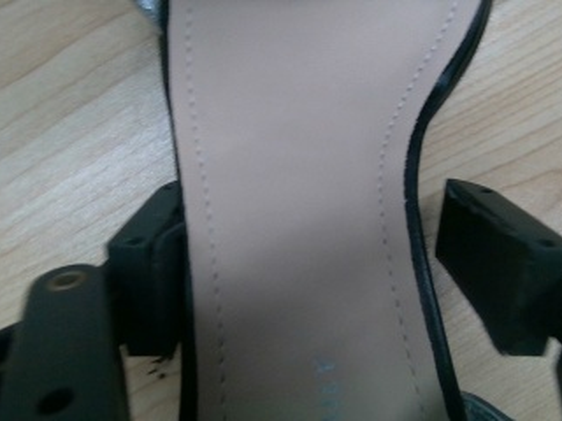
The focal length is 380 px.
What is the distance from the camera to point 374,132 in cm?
9.2

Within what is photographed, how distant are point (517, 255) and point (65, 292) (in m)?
0.083

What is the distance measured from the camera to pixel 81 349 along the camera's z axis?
5.6cm

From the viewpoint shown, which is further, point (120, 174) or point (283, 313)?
point (120, 174)

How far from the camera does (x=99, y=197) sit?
0.108m

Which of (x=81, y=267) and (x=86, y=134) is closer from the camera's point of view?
(x=81, y=267)

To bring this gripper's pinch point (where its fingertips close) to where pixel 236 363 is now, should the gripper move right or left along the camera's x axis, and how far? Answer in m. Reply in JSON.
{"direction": "left", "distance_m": 0.026}

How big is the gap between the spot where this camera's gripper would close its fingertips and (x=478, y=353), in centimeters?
5.8

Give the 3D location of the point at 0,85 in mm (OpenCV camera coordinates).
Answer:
(-76, -34, 106)

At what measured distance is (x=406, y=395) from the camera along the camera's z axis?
83 mm

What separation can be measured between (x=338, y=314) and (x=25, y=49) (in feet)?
0.355

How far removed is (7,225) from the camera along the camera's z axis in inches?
4.21

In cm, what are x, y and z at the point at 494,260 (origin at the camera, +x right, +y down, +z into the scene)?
(4.4, 1.0, 7.7)

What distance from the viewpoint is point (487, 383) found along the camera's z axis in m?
0.113

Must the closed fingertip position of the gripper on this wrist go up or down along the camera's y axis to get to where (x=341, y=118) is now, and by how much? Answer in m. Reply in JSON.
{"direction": "up", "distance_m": 0.029}

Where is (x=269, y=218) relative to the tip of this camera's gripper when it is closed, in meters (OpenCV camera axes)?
(-0.019, -0.005, -0.024)

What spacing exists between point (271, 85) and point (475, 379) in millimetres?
104

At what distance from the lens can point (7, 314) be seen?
10.8cm

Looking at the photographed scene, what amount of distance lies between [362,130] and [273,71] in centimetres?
2.6

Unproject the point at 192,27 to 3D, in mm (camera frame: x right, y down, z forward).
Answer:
(-20, -42, 88)

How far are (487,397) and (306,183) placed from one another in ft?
0.291

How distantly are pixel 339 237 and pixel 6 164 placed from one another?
9.2cm

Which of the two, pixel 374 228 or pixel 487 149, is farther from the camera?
pixel 487 149

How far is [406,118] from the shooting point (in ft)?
0.301

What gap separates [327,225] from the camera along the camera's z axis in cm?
8.8
